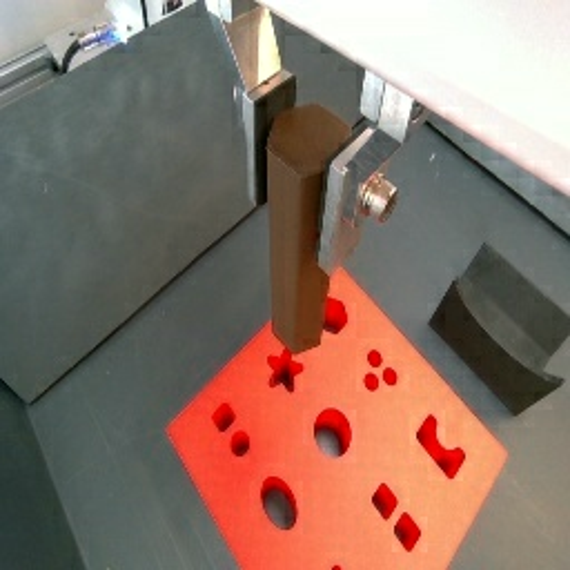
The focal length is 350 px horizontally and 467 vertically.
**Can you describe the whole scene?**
A gripper with metal fingers is holding a brown faceted peg upright over a red board with variously shaped holes. A dark block with a curved face sits on the grey surface to the right. Grey panels enclose the work area.

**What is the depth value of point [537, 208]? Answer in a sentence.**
In this image, the depth of point [537, 208] is roughly 0.498 metres.

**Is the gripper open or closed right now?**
It's closed on a brown peg, with a finger on either side.

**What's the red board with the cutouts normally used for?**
It's normally used for shape-insertion tasks, where pegs get fitted into matching holes.

